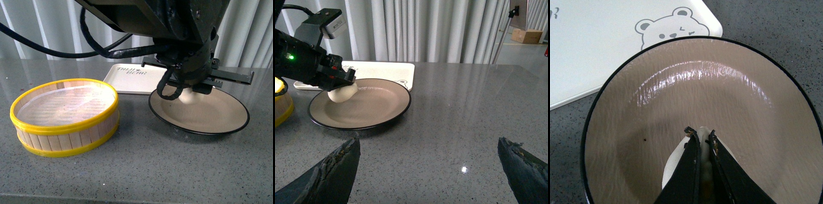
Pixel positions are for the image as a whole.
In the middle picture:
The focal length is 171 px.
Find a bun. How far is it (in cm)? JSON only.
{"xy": [342, 93], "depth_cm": 35.2}
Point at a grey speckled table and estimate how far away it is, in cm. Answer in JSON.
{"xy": [467, 110], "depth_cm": 44.4}
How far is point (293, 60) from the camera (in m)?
0.246
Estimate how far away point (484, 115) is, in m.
0.423
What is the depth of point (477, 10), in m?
0.688
